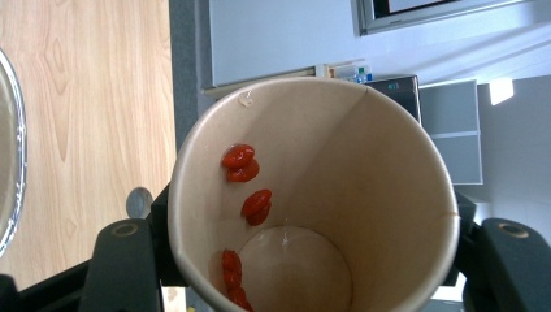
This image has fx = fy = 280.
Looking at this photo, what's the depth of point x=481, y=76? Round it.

~68 in

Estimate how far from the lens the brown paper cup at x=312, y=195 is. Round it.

~6 in

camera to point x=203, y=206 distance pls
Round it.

~3 in

